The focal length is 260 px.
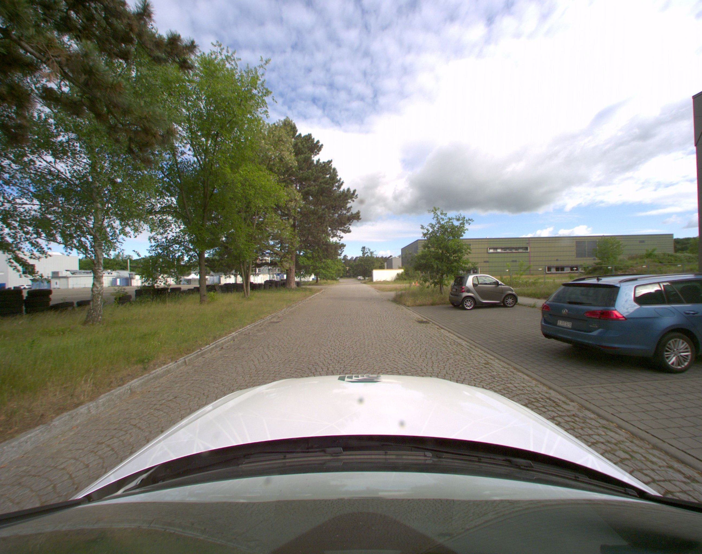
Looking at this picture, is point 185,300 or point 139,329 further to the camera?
point 185,300

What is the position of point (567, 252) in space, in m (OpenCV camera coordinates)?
(54.58, -5.84, 67.72)

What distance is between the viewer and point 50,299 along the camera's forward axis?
10225 mm

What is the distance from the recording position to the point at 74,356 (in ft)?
13.8

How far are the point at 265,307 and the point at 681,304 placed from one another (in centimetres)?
1207

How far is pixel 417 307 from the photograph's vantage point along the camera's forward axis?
1295 cm

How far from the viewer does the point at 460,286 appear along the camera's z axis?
38.4ft

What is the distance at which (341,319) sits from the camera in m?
9.56

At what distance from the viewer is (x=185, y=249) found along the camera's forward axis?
40.1 feet

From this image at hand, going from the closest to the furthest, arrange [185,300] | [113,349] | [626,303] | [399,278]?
[626,303]
[113,349]
[185,300]
[399,278]

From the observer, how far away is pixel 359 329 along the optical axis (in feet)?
25.3

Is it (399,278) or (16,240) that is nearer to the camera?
(16,240)

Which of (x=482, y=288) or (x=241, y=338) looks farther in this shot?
(x=482, y=288)

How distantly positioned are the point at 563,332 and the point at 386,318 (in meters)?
5.60

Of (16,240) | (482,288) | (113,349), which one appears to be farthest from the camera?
(482,288)

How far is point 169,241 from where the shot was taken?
1390 centimetres

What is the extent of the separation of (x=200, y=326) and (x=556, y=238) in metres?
83.2

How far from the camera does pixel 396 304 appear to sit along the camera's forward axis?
576 inches

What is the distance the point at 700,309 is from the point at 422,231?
42.1 feet

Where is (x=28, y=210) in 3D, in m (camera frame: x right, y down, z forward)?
(-8.95, -1.77, 7.18)

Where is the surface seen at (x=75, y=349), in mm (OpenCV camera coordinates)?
(-4568, 1185, 4281)

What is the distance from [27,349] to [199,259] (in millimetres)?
10373

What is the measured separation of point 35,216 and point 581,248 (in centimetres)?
9053
